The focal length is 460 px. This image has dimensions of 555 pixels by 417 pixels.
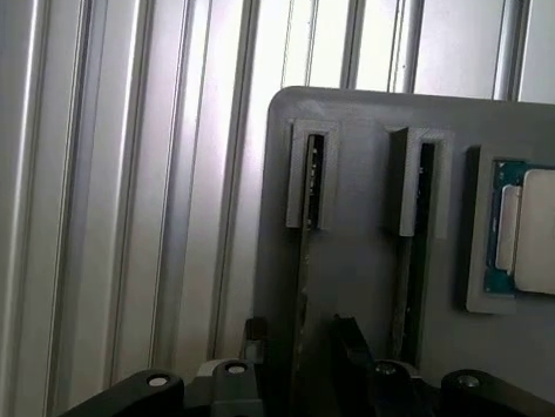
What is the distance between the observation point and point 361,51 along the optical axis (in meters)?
0.173

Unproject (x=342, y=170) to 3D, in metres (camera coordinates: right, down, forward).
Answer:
(0.023, -0.014, 0.168)

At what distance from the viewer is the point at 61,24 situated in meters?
0.173

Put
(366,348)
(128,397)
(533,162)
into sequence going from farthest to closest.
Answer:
(533,162) > (366,348) > (128,397)

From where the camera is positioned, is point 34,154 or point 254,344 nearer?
point 254,344

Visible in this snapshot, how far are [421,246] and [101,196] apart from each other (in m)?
0.118

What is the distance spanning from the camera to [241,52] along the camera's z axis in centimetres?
17.4

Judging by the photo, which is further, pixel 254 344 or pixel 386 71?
pixel 386 71

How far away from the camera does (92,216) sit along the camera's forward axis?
17.6 centimetres

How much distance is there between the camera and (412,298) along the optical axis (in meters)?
0.162

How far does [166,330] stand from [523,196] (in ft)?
0.453

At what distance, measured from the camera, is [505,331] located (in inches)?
6.75

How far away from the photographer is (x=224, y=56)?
0.174 meters

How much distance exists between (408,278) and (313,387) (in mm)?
53

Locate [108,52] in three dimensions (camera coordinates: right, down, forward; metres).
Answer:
(-0.065, -0.060, 0.173)

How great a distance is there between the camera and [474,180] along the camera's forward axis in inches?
6.32

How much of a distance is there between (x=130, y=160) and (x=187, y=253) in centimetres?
4.2

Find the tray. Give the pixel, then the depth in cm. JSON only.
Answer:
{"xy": [358, 248], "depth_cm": 16.9}
